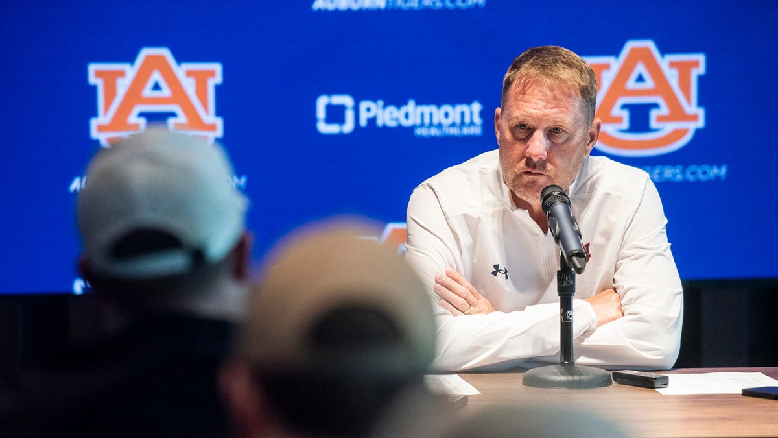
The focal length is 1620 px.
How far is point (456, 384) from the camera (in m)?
4.289
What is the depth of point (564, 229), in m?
4.117
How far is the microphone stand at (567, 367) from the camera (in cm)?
430.1
